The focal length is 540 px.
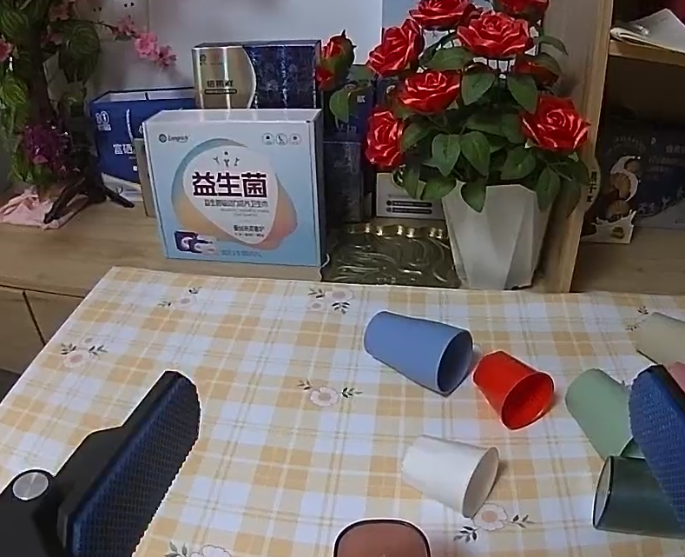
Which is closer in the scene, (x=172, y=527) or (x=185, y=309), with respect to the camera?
(x=172, y=527)

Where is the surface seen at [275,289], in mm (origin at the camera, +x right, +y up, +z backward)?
(-94, -16, -746)

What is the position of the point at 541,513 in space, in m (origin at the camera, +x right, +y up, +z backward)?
(0.169, -0.214, -0.421)

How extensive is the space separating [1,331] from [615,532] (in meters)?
1.054

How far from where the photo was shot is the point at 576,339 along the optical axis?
0.627 m

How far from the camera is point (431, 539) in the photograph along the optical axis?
412 millimetres

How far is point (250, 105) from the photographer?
0.838 meters

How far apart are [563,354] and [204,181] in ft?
1.867

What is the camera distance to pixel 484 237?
0.703m

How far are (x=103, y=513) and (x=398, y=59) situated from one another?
58.1 cm

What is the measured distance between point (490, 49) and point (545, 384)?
13.75 inches

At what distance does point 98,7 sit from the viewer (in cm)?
95.5

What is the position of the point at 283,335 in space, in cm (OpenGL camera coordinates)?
(-7.4, -7.1, -65.9)

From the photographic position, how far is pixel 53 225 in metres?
1.002

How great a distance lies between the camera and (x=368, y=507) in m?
0.445

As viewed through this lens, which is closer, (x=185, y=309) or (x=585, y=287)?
(x=185, y=309)

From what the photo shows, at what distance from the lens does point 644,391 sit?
101 mm

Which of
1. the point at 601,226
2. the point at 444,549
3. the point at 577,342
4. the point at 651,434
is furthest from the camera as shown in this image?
the point at 601,226

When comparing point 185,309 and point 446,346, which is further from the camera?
point 185,309

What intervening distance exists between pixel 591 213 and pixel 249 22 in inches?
28.80

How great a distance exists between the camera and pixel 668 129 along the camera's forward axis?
825 mm

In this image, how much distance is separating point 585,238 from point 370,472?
621 millimetres

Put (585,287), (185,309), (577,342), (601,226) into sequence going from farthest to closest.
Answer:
(601,226) → (585,287) → (185,309) → (577,342)
